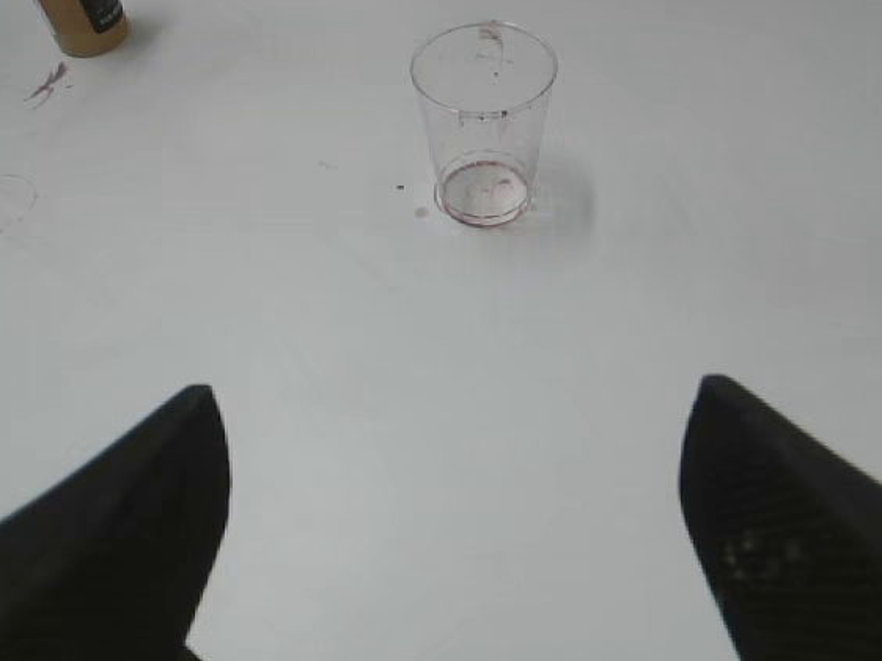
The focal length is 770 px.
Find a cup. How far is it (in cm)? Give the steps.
Position in the image: (483, 76)
Edges: (475, 24), (514, 217)
Span in the image = √((514 − 475)² + (217 − 24)²) = 197 px
True span ≈ 10.3 cm
Depth = focal length × true span / span in the image = 770 × 10.3 / 197 = 40.3 cm
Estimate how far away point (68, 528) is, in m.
0.079
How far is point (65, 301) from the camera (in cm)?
41.3
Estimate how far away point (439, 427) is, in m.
0.360
